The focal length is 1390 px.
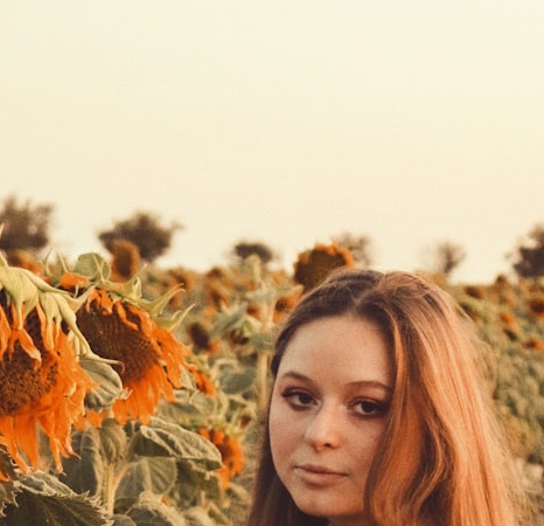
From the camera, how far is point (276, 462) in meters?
2.08

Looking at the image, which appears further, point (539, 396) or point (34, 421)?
point (539, 396)

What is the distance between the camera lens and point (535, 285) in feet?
50.8

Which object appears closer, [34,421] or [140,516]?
[34,421]

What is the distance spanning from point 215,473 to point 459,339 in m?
0.98

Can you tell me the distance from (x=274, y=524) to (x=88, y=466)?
342 millimetres

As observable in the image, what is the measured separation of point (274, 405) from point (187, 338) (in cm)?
491

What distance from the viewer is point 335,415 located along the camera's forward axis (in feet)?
6.44

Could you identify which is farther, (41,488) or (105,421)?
(105,421)

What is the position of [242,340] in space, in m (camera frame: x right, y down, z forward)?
(-0.12, 0.31, 5.56)

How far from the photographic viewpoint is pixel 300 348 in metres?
2.05

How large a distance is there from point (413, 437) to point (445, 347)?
151 mm

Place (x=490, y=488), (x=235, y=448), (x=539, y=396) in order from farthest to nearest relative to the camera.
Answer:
(x=539, y=396)
(x=235, y=448)
(x=490, y=488)

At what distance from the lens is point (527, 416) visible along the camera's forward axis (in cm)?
999

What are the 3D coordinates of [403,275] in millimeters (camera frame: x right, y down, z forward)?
(201, 19, 2127)

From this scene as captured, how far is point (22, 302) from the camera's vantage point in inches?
63.0

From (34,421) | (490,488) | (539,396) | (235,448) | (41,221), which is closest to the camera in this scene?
(34,421)

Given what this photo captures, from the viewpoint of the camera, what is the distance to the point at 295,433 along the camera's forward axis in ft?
6.62

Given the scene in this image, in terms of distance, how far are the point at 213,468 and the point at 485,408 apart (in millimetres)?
919

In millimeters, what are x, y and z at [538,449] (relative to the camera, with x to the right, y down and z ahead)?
(2016, 1405, 10393)

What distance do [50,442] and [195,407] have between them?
5.14ft

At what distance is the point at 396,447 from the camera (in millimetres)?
1941

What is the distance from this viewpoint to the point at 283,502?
2.33 m
